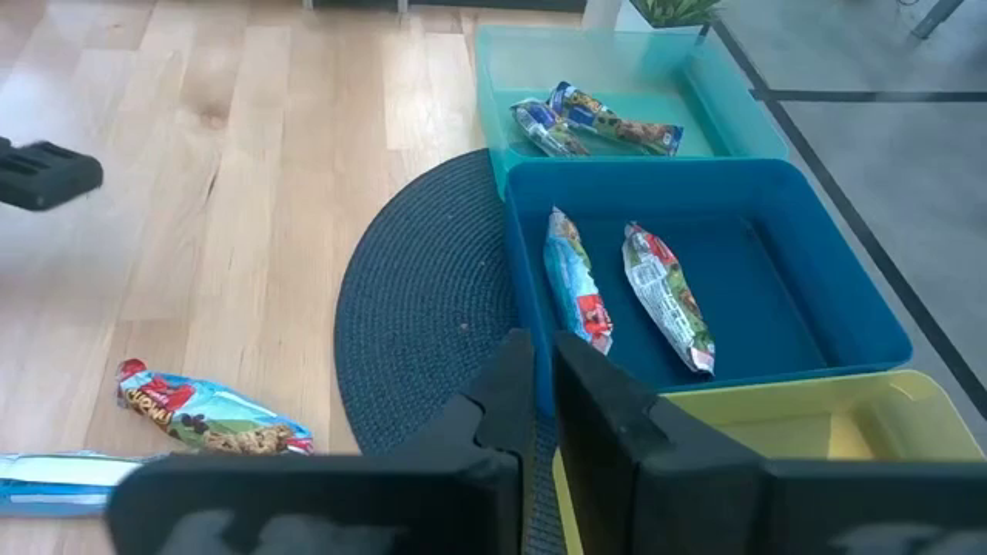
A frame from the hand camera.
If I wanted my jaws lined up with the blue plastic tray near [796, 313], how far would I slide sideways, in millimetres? Right by 253 millimetres
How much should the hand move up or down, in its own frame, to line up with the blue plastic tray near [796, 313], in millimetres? Down by 127 millimetres
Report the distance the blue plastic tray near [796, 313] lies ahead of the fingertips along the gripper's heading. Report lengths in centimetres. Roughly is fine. Around 29 centimetres
